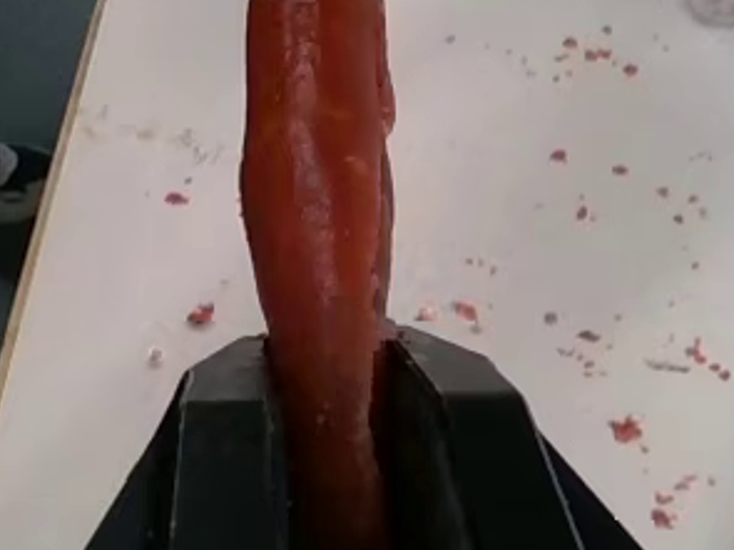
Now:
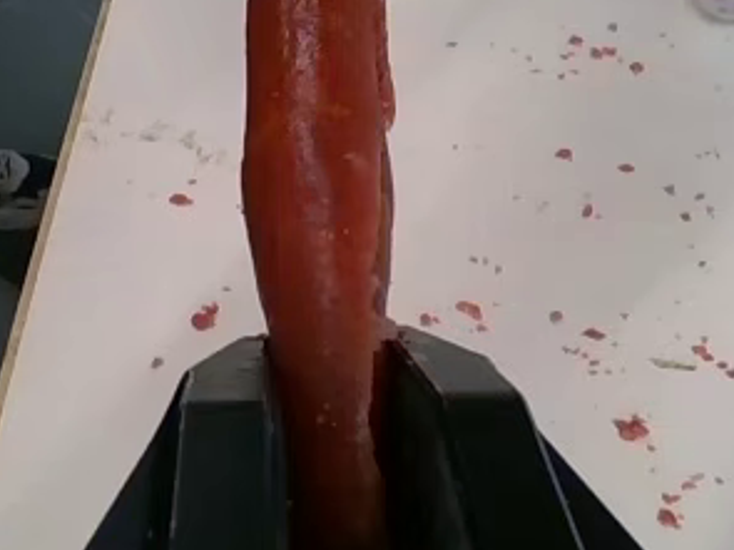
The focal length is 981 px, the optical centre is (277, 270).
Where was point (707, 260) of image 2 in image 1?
[700, 262]
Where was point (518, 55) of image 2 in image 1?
[514, 56]
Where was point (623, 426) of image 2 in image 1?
[617, 428]
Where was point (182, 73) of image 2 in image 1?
[178, 71]
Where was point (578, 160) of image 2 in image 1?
[572, 162]
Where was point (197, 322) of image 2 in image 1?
[194, 319]
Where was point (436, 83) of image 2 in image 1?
[432, 83]
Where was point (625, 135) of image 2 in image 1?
[619, 138]
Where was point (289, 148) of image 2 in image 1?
moved
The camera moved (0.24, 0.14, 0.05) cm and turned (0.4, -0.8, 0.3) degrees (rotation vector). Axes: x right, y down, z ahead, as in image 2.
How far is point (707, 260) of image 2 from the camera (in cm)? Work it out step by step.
Match in image 1: (700, 262)
Lens distortion: small
Corrected for the turn = (700, 262) rotated by (-0.4, 0.8, -0.3) degrees = (716, 267)
Disparity in x = 716 - 707 = 9 px, too small to triangulate
Depth ≈ 23.0 cm
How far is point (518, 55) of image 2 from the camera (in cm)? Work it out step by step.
Match in image 1: (514, 56)
Lens distortion: small
Corrected for the turn = (514, 56) rotated by (-0.4, 0.8, -0.3) degrees = (527, 61)
Disparity in x = 527 - 518 = 9 px, too small to triangulate
Depth ≈ 27.1 cm
